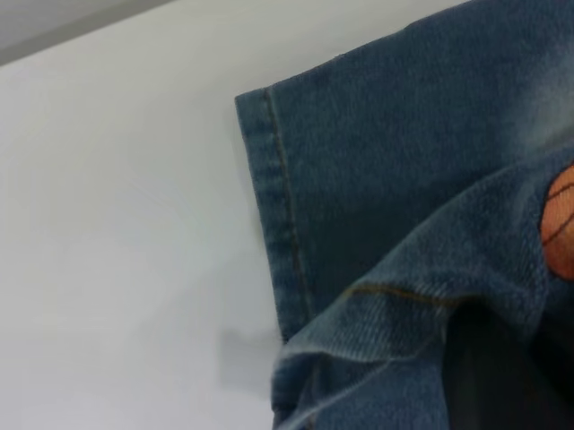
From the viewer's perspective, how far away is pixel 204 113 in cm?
27.8

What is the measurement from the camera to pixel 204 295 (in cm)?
26.8

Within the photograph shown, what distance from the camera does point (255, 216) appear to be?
268mm

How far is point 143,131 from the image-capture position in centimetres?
28.0

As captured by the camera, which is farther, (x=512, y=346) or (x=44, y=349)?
(x=44, y=349)

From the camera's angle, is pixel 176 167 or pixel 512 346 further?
pixel 176 167

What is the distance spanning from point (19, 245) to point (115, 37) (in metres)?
0.12

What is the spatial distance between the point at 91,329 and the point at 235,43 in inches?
6.30

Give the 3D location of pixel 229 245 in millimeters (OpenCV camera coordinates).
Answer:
(-31, 12, 268)

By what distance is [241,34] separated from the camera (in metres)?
0.28

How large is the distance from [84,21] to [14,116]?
0.205ft

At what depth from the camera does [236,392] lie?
0.857ft

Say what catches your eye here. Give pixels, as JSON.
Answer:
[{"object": "leg", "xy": [447, 243]}]

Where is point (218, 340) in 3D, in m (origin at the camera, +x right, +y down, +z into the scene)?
(-0.036, 0.058, 0.264)

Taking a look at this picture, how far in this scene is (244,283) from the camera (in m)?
0.27

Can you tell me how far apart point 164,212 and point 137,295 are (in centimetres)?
4.3

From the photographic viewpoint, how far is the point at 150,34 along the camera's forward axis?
285 millimetres
